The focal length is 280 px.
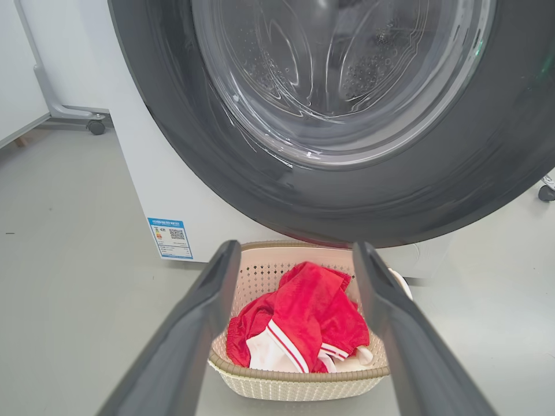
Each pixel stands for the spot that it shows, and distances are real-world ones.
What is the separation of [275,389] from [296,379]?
0.059m

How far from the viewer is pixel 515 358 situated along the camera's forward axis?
0.466 m

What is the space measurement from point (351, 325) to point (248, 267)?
19.2 cm

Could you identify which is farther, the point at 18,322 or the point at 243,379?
the point at 18,322

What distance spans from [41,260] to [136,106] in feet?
1.210

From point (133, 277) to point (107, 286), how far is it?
0.043m

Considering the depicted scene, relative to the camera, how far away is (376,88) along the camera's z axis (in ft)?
1.294

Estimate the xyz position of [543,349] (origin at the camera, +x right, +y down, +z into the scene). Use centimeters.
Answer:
(52.0, 27.8, 48.3)

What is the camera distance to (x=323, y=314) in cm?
43.4

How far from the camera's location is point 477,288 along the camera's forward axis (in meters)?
0.601

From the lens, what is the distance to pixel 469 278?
2.031 ft

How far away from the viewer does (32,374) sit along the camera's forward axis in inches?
15.28

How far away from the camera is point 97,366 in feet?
1.340

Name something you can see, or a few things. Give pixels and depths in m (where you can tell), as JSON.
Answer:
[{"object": "washing machine door", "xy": [451, 184]}, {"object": "blue label", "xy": [170, 238], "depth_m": 0.552}]

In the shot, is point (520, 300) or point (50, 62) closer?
point (520, 300)

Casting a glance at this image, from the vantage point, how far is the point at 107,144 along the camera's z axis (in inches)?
37.66

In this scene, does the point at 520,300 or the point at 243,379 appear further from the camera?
the point at 520,300

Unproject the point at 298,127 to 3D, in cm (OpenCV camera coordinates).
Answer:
(3.1, -11.9, 42.5)
